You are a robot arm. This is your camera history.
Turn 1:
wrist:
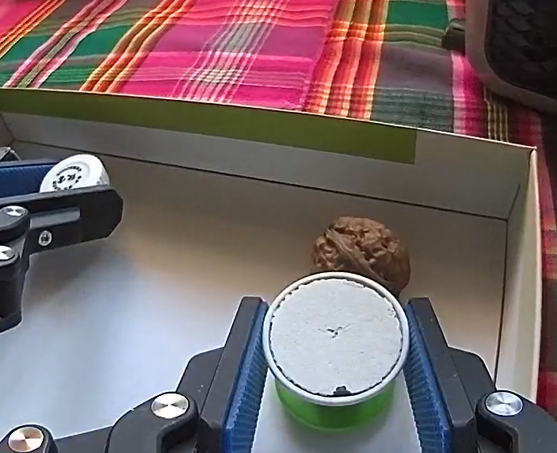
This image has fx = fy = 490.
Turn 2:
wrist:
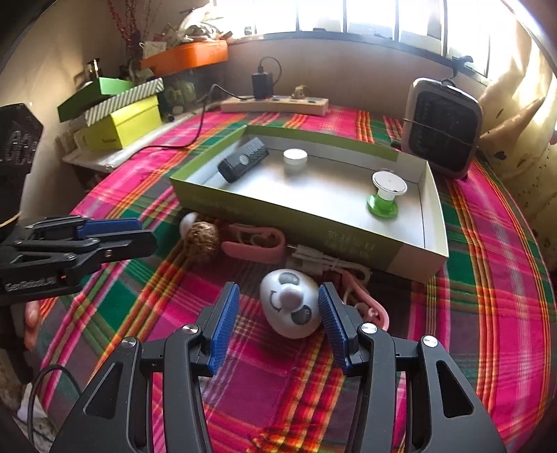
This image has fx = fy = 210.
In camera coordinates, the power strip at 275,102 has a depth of forty-one centimetres.
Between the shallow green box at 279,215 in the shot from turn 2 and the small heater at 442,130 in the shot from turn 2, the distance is twenty-six centimetres.
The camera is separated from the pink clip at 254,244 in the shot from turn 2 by fifteen centimetres.
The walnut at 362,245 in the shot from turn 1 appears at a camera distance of thirteen centimetres.
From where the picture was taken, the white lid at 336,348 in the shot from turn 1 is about eleven centimetres away.
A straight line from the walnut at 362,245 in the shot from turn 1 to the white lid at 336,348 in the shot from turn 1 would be four centimetres long.
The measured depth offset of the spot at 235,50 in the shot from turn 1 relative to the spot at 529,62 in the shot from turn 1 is eight centimetres.
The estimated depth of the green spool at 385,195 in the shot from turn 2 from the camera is seventeen centimetres.
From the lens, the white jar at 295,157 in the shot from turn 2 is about twenty-two centimetres away.
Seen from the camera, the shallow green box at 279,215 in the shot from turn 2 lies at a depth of fifteen centimetres.
